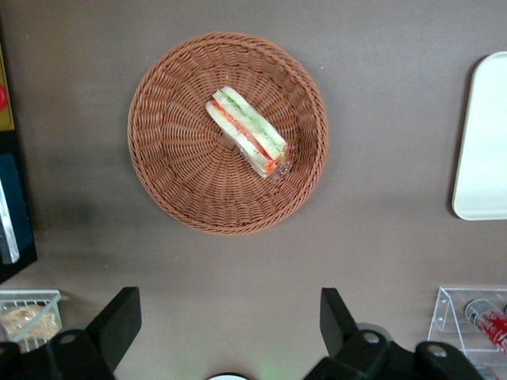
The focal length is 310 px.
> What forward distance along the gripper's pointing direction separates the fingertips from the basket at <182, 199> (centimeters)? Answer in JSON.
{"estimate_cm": 34.0}
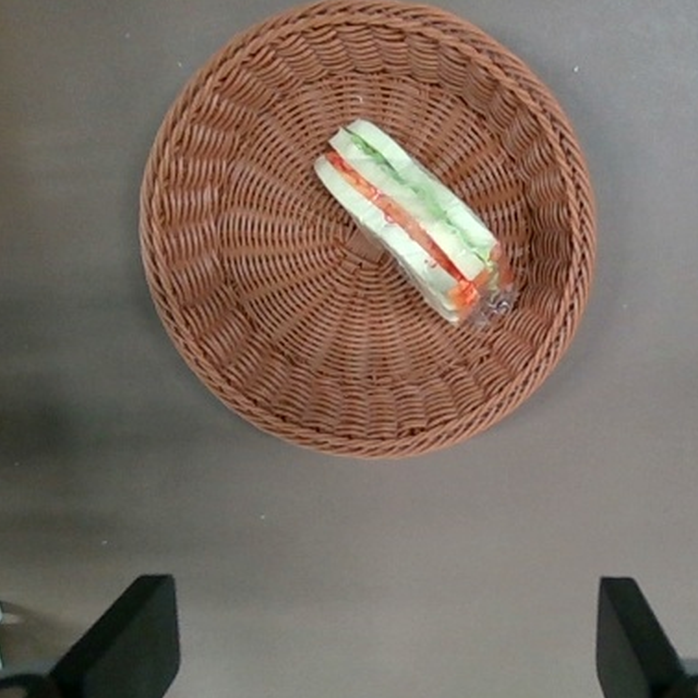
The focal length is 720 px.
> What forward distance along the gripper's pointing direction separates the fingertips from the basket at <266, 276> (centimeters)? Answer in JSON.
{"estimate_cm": 35.9}
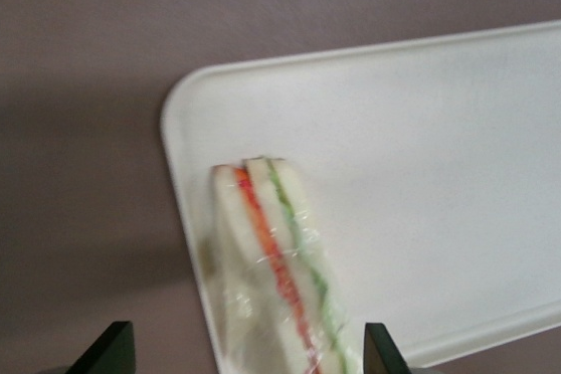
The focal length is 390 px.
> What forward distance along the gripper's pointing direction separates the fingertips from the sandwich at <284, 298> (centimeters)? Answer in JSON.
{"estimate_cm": 4.3}
